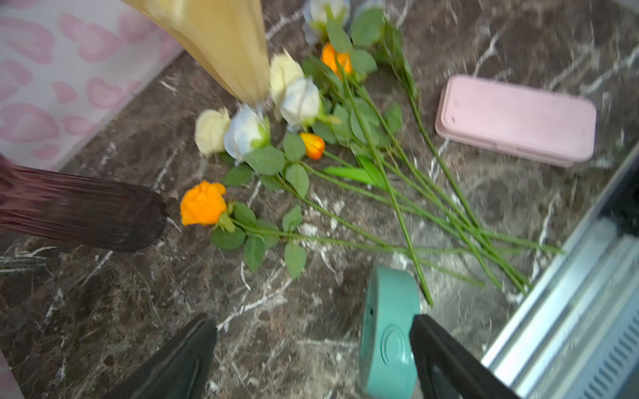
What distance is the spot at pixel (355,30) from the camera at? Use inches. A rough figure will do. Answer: 14 inches
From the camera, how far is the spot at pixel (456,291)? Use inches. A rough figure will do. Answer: 12 inches
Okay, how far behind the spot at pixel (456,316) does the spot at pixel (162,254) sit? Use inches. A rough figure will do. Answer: 2 inches
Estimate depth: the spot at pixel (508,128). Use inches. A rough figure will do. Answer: 13 inches
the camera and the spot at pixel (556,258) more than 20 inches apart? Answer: No
